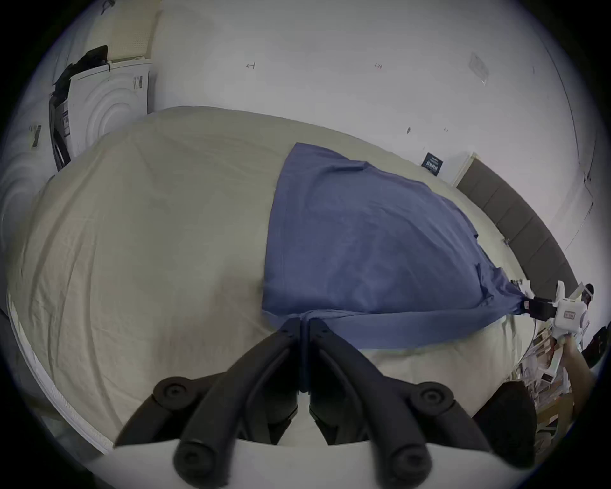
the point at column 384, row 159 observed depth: 66.8 centimeters
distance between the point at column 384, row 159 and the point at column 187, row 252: 77.9 centimeters
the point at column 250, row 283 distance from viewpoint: 16.4 centimeters
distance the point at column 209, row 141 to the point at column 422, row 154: 124.8 centimeters
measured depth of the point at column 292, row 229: 21.4 centimeters
